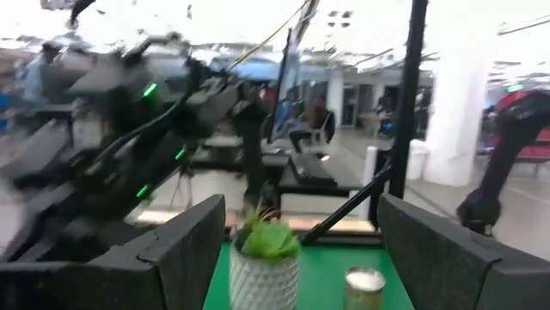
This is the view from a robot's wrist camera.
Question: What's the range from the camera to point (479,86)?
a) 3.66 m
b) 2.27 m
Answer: a) 3.66 m

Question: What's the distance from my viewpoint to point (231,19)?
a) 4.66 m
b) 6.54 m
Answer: a) 4.66 m

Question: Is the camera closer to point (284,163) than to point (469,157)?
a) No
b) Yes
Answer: b) Yes

